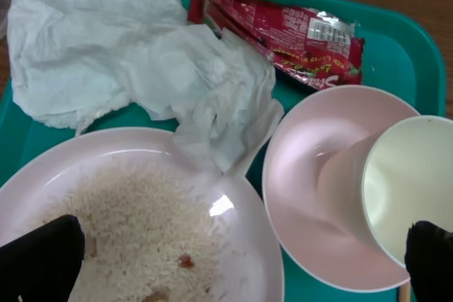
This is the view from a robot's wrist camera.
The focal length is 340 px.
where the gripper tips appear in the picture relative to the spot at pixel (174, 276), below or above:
above
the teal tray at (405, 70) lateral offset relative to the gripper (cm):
right 12.6
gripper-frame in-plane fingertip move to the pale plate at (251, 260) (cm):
right 0.4, down 10.6
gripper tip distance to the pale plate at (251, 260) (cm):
13.4
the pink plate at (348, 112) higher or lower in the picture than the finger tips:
higher
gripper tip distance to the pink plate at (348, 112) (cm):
15.2
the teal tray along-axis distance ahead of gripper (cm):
18.7
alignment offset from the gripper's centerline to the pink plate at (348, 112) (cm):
right 6.8, down 2.6
